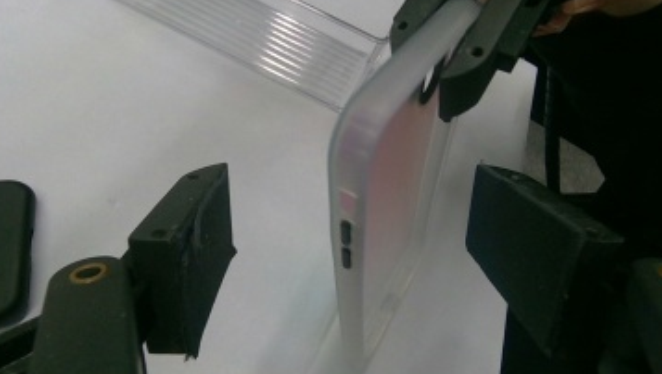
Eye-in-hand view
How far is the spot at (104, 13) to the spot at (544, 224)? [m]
I get 0.355 meters.
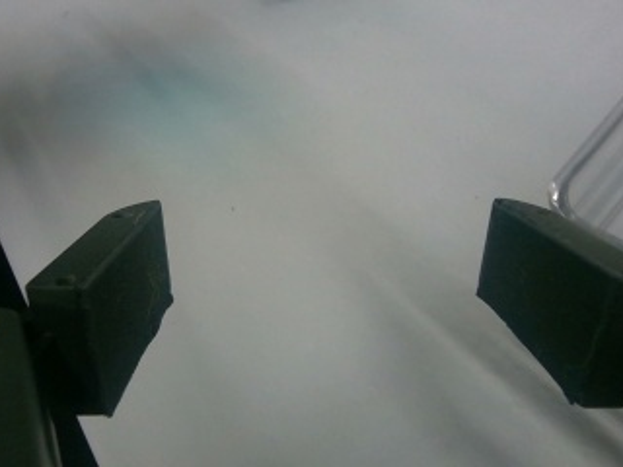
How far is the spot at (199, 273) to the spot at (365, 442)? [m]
I get 0.103 meters.
